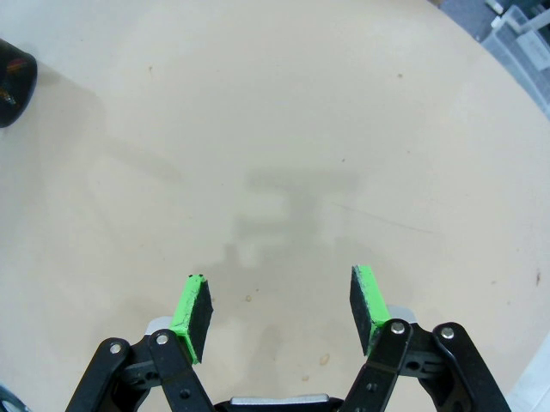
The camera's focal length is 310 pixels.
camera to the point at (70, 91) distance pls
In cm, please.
The camera is 21.2 centimeters from the point at (70, 91).
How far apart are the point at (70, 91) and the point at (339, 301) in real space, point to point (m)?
They're about 0.280 meters apart.
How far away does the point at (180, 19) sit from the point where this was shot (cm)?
Approximately 21.1 centimeters.
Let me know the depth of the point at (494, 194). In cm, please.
It's 21.4 centimeters away.
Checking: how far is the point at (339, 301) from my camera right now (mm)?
216 millimeters.
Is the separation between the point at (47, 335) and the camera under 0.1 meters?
No
